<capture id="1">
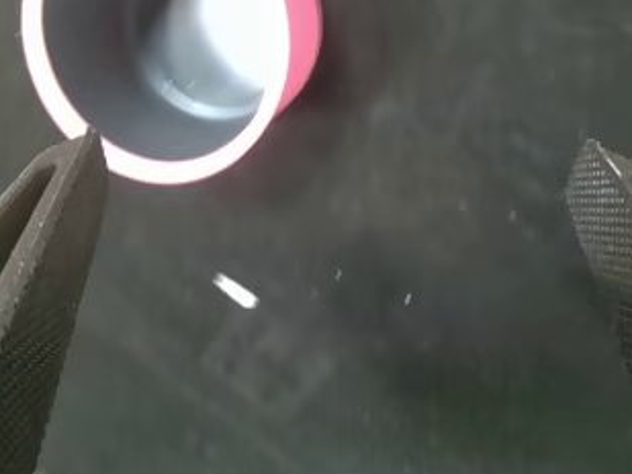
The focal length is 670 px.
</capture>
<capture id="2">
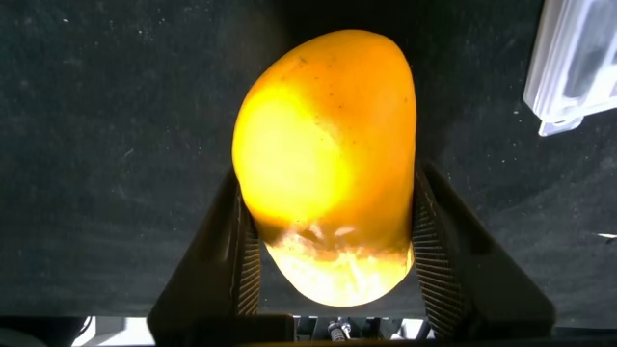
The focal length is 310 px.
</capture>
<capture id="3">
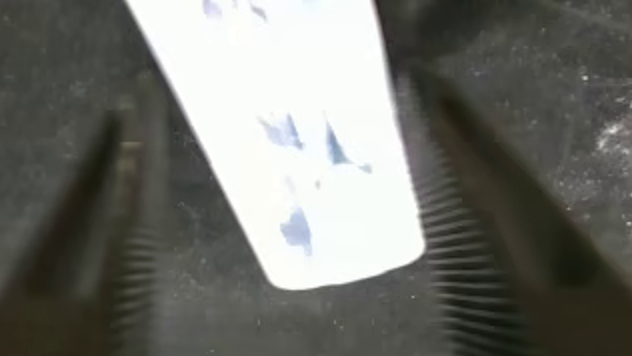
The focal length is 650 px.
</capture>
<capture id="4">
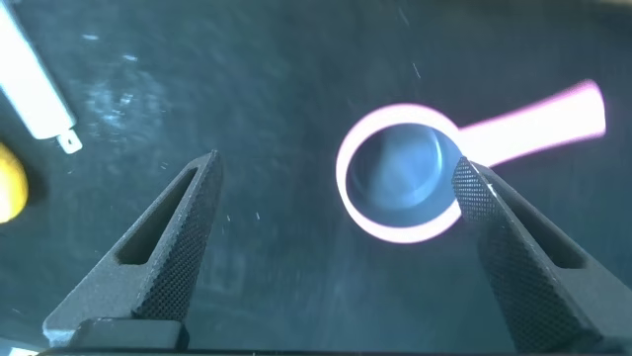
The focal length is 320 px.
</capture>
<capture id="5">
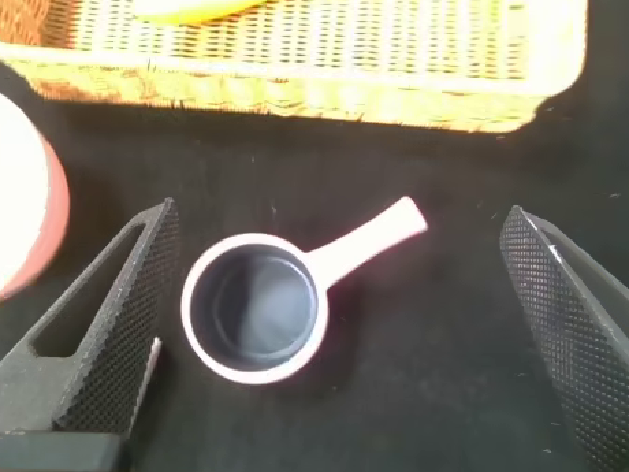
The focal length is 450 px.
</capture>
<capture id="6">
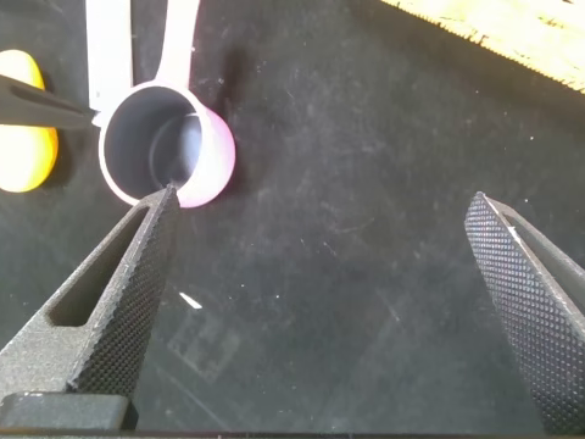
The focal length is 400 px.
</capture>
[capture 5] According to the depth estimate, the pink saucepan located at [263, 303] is 32 cm from the camera.
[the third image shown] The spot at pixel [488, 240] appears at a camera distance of 9 cm.
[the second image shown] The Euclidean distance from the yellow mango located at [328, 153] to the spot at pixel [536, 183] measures 14 cm.
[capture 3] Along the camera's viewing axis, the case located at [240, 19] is 10 cm out.
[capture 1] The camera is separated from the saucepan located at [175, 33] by 25 cm.
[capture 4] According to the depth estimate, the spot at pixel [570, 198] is 25 cm from the camera.
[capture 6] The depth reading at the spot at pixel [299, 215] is 30 cm.
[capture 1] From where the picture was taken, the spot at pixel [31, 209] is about 10 cm away.
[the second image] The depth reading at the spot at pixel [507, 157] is 14 cm.
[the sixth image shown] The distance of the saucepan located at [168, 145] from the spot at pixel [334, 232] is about 16 cm.
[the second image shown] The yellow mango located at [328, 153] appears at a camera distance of 7 cm.
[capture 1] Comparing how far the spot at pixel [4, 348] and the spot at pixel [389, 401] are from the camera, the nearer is the spot at pixel [4, 348].
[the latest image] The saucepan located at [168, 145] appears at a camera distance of 33 cm.
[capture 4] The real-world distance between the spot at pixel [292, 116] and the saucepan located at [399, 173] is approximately 10 cm.
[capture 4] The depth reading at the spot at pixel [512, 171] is 25 cm.
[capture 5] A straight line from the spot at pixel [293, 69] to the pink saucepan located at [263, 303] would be 16 cm long.
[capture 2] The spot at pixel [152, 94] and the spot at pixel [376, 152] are 8 cm apart.
